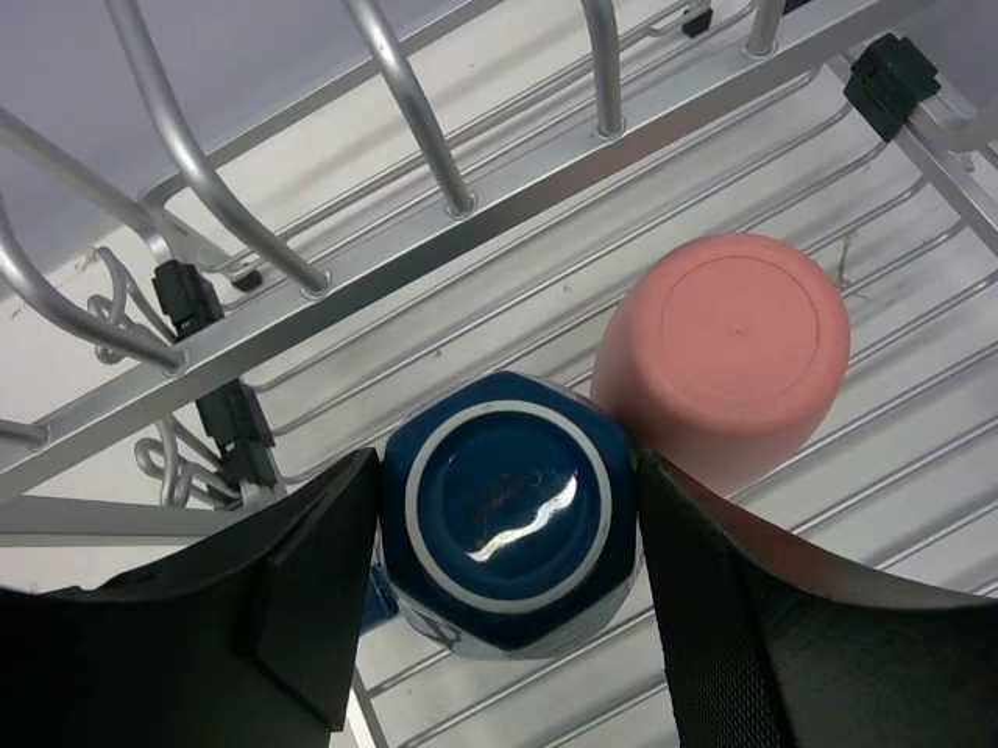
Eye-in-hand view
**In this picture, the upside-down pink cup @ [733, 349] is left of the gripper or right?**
right

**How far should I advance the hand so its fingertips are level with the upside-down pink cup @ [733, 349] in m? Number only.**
0.018

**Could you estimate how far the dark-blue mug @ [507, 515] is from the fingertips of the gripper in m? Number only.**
0.021

